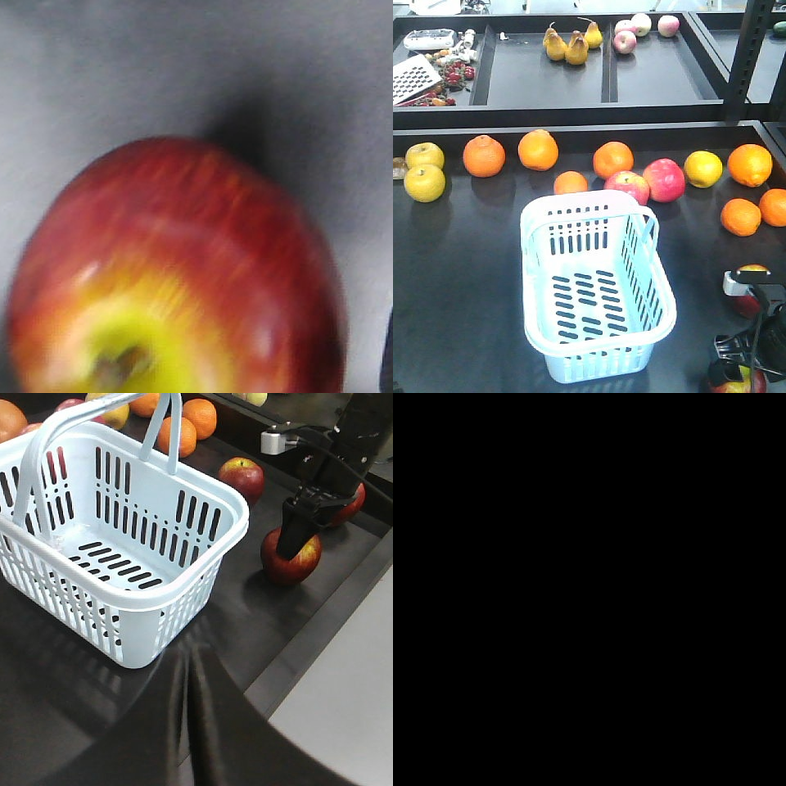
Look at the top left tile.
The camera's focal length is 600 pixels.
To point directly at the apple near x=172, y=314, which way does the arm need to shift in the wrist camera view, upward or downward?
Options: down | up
up
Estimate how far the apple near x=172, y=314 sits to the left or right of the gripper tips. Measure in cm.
0.3 centimeters left.
